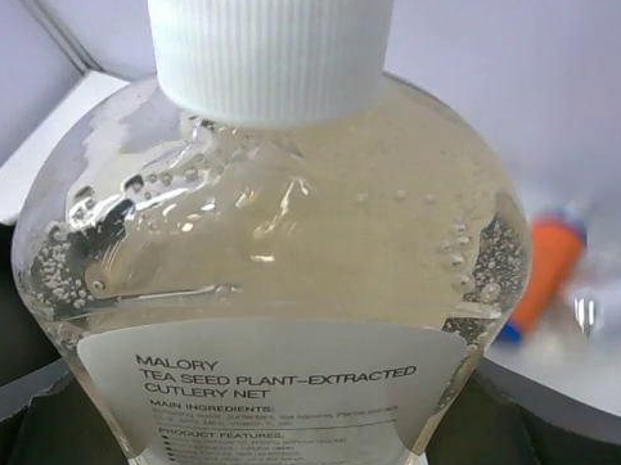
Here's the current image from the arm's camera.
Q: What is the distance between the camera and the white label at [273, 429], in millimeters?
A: It's about 96 mm away.
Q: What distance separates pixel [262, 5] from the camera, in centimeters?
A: Around 7.7 cm.
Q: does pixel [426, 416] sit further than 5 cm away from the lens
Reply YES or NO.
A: YES
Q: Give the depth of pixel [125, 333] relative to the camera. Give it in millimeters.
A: Close to 82 mm.
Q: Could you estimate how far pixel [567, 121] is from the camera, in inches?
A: 19.4 in from the camera.
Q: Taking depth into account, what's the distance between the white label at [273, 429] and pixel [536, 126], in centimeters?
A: Best guess: 50.3 cm.
